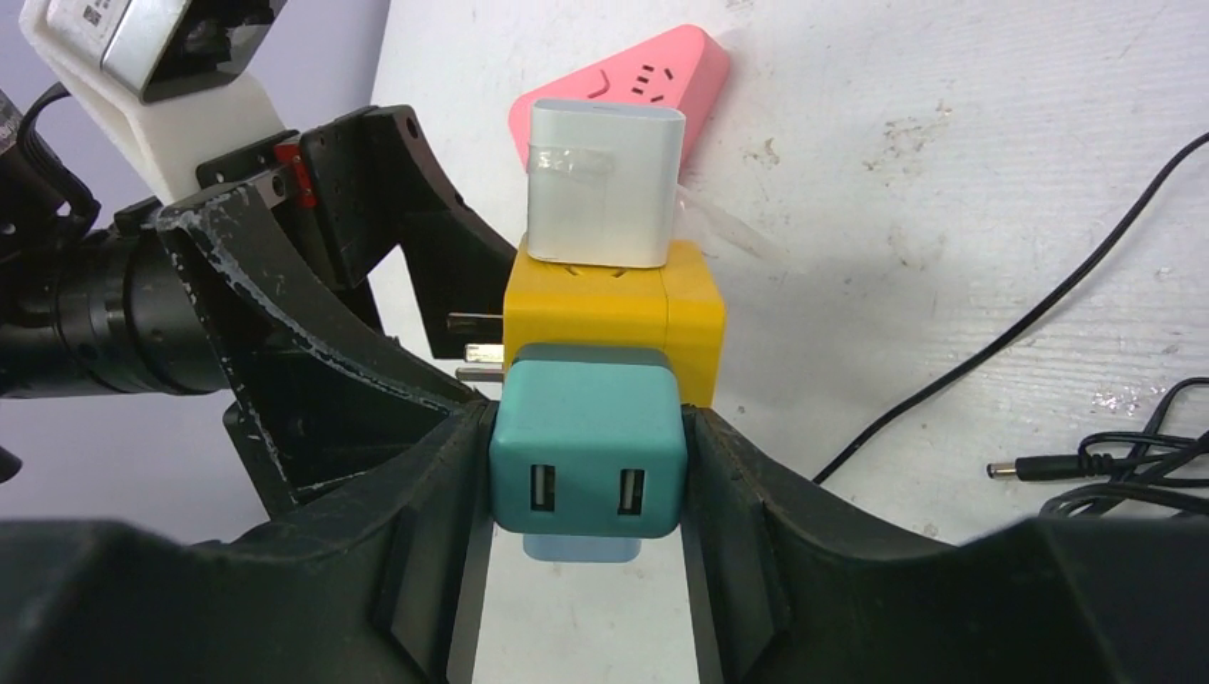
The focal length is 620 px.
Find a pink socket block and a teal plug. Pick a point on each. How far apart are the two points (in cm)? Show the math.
Pink socket block: at (669, 71), depth ≈ 32.0 cm
Teal plug: at (589, 449), depth ≈ 12.0 cm
Difference in the image plane ≈ 16.5 cm
Depth difference = 32.0 - 12.0 = 20.0 cm
Total distance = √(difference in the image plane² + depth difference²) = √(16.5² + 20.0²) = 25.9 cm
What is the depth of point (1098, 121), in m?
0.213
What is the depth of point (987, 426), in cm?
22.3
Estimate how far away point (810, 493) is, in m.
0.090
